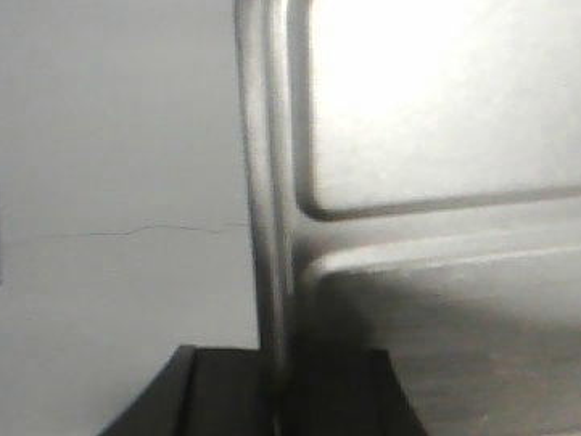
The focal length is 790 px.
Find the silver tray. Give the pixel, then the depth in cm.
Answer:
(541,94), 11.9 cm

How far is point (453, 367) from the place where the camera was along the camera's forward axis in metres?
0.126

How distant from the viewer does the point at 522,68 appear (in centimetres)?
11.8

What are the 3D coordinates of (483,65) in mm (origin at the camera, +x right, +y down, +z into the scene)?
(28, -22, 117)

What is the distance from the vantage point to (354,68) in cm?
11.3

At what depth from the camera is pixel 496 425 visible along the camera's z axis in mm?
131

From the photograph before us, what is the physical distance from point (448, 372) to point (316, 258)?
0.030 meters

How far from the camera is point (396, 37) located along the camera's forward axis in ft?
0.371

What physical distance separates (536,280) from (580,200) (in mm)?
14

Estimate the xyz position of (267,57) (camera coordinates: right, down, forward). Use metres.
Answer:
(-0.003, -0.022, 0.109)

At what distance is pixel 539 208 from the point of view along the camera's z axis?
4.73 inches

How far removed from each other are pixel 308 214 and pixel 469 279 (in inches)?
1.06

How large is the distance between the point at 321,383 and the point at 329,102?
0.130 ft

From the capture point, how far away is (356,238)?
11.7cm

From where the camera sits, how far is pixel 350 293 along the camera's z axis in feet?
0.388
